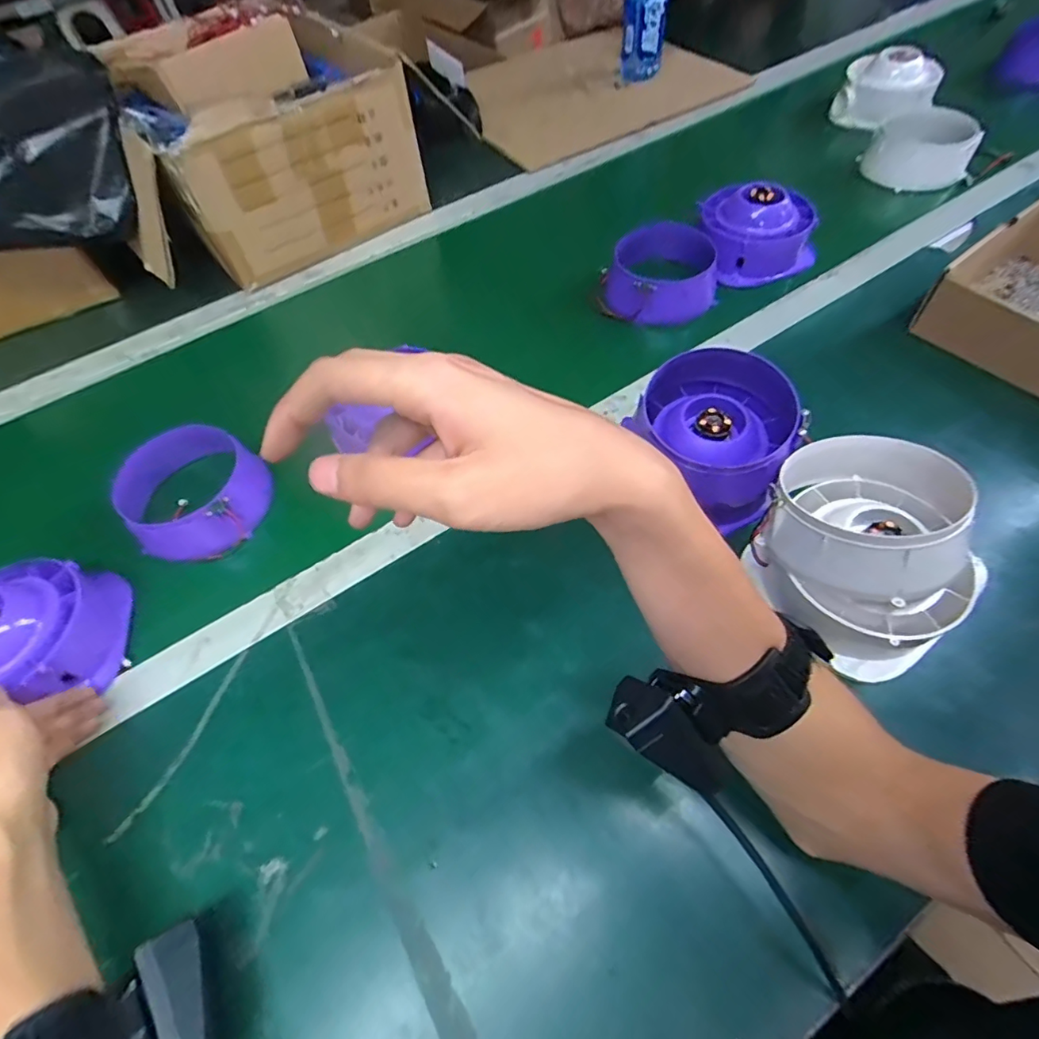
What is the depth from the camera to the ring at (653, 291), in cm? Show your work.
Opposite edges: (604, 278), (716, 277)
Physical span across the view ~ 13.4 cm
Span in the image = sqrt((716 - 604)**2 + (278 - 277)**2) = 112 px
Focal length ~ 530 px
Distance from the camera = focal length * physical span / span in the image = 530 * 13.4 / 112 = 63.4 cm
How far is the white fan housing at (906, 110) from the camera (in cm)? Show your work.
Opposite edges: (866, 54), (943, 189)
Physical span across the view ~ 23.0 cm
Span in the image = sqrt((943 - 866)**2 + (189 - 54)**2) = 155 px
Distance from the camera = focal length * physical span / span in the image = 530 * 23.0 / 155 = 78.6 cm
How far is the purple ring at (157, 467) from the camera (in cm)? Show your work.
Opposite edges: (111, 492), (273, 492)
Physical span across the view ~ 15.1 cm
Span in the image = 273 - 111 = 162 px
Distance from the camera = focal length * physical span / span in the image = 530 * 15.1 / 162 = 49.4 cm
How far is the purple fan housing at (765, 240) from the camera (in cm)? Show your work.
Opposite edges: (700, 222), (818, 222)
Physical span across the view ~ 14.5 cm
Span in the image = 818 - 700 = 118 px
Distance from the camera = focal length * physical span / span in the image = 530 * 14.5 / 118 = 65.1 cm
